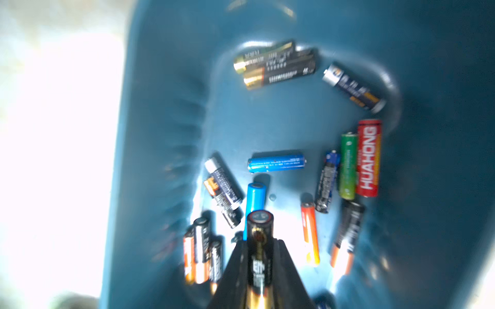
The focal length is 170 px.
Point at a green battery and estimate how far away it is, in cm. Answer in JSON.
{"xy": [349, 137], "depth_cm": 11.9}
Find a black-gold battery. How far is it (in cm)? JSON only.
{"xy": [251, 60], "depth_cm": 12.0}
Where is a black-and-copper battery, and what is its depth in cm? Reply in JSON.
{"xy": [201, 222], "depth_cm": 14.2}
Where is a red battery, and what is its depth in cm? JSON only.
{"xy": [370, 126], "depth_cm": 11.2}
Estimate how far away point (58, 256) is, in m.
0.195
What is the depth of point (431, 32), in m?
0.079
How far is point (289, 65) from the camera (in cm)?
11.3
